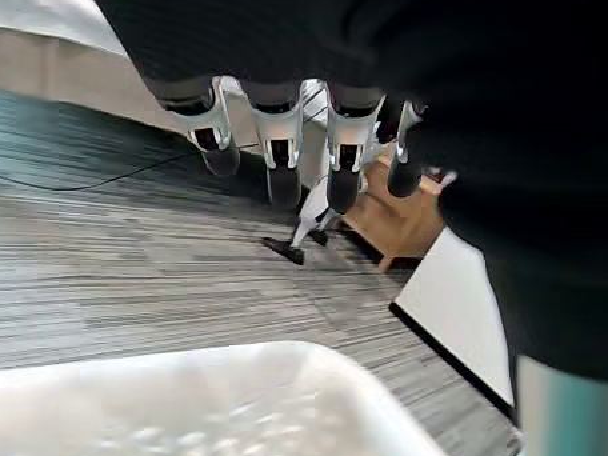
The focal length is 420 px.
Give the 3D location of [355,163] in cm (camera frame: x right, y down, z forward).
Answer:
(2.3, -2.9, 19.0)

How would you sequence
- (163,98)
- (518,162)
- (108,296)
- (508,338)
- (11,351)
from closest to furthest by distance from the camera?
(518,162) < (508,338) < (163,98) < (11,351) < (108,296)

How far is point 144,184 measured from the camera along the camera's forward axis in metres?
1.227

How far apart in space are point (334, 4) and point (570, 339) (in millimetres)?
65

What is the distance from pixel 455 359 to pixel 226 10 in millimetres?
1370

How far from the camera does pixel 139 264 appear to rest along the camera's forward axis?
36.76 inches

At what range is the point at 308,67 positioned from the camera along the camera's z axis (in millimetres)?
76

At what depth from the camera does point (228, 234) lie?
121.4cm

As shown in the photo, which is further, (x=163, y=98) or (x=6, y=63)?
(x=6, y=63)

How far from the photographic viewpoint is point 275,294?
1.077m

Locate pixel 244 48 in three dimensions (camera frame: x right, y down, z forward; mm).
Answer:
(-10, -30, 75)

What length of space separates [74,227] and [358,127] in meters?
0.933

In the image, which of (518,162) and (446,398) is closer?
(518,162)

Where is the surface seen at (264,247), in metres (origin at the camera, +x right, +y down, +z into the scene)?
(-0.117, 0.060, 1.251)

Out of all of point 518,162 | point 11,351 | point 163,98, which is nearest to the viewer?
point 518,162

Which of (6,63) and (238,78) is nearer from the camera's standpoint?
(238,78)

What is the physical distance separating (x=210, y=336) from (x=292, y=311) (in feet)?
0.846

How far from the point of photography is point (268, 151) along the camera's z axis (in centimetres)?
17.7

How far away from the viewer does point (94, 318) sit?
76.9 centimetres

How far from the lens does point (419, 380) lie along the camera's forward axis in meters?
1.050

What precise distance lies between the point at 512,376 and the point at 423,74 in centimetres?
6.5

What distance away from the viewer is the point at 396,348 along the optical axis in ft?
3.694

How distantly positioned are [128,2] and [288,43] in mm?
26
